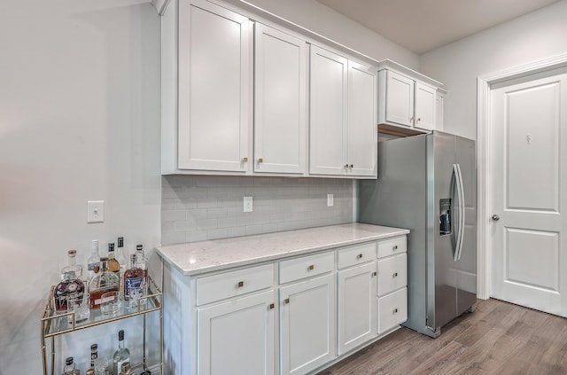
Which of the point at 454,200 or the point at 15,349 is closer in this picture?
the point at 15,349

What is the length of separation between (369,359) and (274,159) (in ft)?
5.41

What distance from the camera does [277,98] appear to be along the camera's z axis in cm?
208

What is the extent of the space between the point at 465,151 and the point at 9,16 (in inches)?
137

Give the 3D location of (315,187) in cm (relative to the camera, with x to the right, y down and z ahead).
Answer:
(31, 0, 276)

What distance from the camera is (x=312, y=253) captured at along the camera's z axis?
6.22 ft

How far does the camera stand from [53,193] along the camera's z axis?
1.56 meters

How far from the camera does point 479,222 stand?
3316 millimetres

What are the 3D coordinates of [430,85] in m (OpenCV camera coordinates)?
(1.69, -1.17, 3.33)

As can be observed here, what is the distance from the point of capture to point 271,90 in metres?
2.05

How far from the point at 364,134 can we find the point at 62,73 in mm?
2271

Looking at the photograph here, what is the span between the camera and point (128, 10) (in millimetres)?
1781

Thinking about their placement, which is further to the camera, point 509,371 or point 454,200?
point 454,200

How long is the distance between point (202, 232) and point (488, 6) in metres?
3.41

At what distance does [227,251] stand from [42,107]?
126 cm

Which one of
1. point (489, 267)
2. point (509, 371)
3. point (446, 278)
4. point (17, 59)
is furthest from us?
point (489, 267)

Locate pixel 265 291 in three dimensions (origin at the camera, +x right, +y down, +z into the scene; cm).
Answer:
(-10, 60, 167)

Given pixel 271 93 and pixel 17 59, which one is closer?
pixel 17 59

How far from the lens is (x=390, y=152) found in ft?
9.14

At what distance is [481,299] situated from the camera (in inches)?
130

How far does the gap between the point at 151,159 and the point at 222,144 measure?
18.8 inches

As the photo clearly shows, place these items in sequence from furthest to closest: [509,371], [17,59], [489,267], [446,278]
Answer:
[489,267], [446,278], [509,371], [17,59]

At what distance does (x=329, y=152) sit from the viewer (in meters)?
2.43
